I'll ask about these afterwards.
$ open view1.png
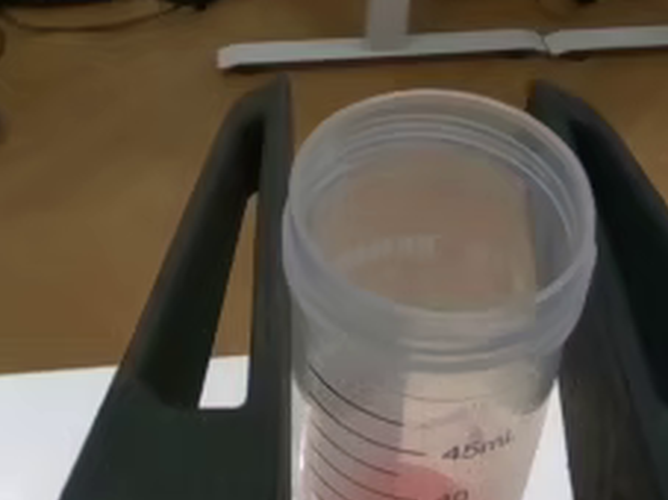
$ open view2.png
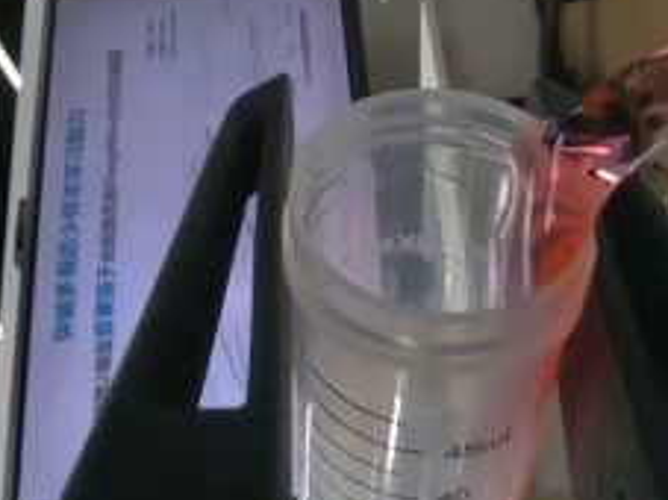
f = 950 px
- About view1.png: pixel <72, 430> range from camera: 1.0 ft
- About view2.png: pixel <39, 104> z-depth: 10.7 ft
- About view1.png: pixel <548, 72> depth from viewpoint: 5.5 ft
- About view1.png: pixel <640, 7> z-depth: 6.1 ft
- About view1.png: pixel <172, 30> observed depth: 5.7 ft
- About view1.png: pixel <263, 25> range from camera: 5.8 ft
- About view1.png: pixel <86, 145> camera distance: 4.9 ft
